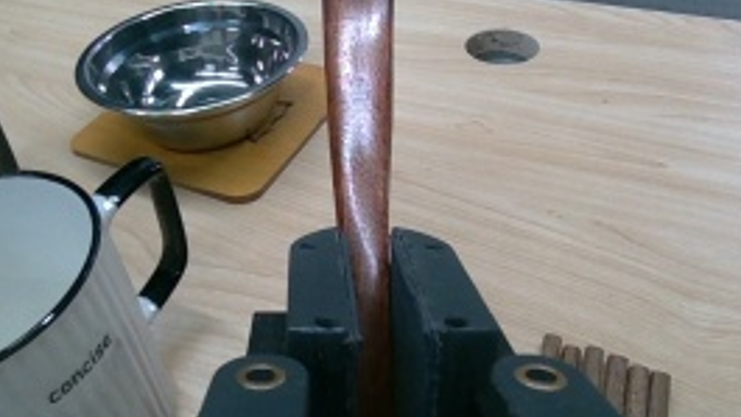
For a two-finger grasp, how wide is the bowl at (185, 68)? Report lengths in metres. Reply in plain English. The true width of the bowl at (185, 68) is 0.120 m.
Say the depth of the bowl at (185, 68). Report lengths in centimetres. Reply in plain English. The bowl at (185, 68) sits 39.0 cm from the camera.
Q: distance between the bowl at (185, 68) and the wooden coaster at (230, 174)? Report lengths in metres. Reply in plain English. As the crow flies, the bowl at (185, 68) to the wooden coaster at (230, 174) is 0.096 m.
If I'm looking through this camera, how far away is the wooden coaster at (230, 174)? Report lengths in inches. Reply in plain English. From the lens, the wooden coaster at (230, 174) is about 13.4 in away.
